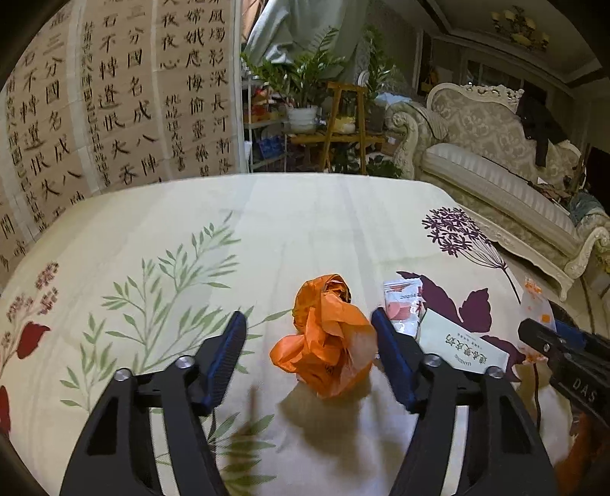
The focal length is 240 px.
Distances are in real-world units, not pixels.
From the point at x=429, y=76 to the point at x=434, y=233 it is 514 centimeters.
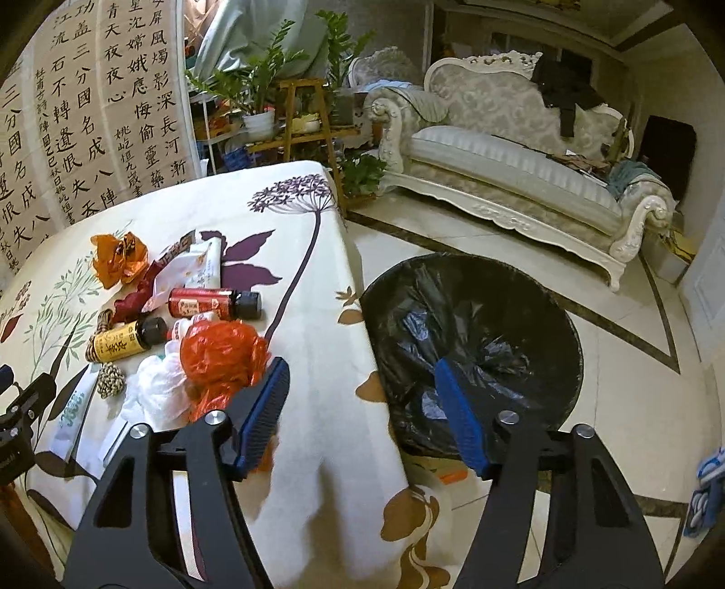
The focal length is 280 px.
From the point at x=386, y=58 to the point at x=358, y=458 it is 379 centimeters.
